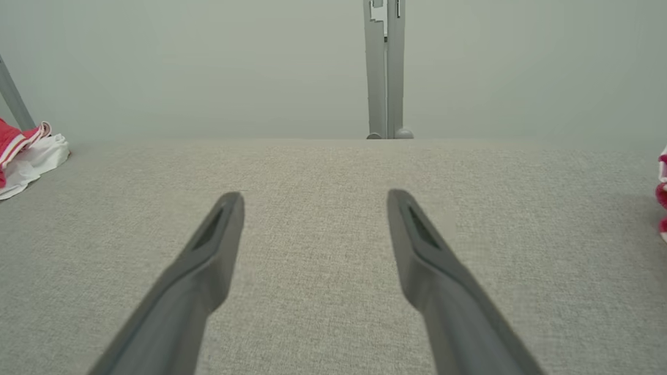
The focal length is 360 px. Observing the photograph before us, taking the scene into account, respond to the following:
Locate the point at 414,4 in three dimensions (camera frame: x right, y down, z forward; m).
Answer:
(0.150, -0.338, 0.666)

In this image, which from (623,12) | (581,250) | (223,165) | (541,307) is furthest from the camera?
(623,12)

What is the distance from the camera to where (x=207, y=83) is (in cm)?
81.0

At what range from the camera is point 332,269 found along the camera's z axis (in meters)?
0.27

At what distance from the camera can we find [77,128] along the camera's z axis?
37.51 inches

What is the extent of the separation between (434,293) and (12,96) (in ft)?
4.17

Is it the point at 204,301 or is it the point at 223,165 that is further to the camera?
the point at 223,165

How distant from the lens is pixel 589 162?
0.38 meters

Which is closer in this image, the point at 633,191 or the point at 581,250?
the point at 581,250

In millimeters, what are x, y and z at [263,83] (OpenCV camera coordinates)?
(-157, -231, 787)

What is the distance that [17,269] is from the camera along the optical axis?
0.30 meters

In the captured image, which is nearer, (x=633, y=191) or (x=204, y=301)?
(x=204, y=301)

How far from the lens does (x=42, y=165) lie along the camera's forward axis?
1.558ft

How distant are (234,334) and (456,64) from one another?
2.154 feet

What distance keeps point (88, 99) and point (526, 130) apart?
1.06m

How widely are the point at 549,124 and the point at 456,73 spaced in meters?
0.21

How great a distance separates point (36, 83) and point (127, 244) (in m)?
0.92

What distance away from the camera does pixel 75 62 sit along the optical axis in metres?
0.84

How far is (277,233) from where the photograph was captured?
0.31 m

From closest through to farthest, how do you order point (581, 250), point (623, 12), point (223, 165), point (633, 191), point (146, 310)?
point (146, 310) < point (581, 250) < point (633, 191) < point (223, 165) < point (623, 12)

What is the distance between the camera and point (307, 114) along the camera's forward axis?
2.661 feet

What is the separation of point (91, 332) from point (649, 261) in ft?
1.29

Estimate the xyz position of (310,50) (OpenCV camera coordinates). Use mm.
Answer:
(-49, -282, 732)
